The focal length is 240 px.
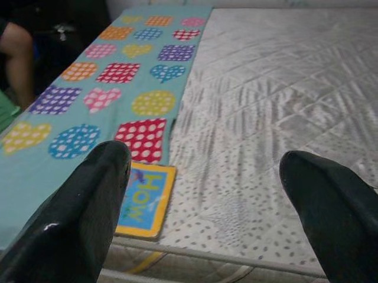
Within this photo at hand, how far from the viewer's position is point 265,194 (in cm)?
47.7

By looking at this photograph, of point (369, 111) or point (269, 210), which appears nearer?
point (269, 210)

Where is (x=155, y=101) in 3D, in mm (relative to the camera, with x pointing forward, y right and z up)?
(720, -102, 123)

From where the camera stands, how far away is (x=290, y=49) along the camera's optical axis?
0.921m

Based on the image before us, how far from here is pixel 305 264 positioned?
383mm

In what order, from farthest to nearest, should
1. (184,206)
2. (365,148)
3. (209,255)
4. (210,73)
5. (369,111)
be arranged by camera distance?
(210,73), (369,111), (365,148), (184,206), (209,255)

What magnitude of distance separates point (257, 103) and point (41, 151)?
587mm

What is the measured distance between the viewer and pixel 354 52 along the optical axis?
88.2 centimetres

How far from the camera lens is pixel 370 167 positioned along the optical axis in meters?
0.506

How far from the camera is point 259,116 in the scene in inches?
25.39

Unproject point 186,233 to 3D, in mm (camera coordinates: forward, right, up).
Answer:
(431, -6, -163)

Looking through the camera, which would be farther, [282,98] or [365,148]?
[282,98]

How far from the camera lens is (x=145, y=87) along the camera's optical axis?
78.0cm

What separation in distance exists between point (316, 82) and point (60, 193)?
83.4 centimetres

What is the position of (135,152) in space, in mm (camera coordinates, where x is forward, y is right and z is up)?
(573, -129, -24)

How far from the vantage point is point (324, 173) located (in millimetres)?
75

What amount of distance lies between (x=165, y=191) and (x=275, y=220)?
21.7 cm

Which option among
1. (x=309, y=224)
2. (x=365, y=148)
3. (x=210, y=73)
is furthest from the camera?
(x=210, y=73)

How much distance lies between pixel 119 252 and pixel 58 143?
348 mm

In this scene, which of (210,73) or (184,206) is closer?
(184,206)

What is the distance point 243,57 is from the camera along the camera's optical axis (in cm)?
89.5

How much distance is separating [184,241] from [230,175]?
6.59 inches

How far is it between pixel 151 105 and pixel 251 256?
19.01 inches
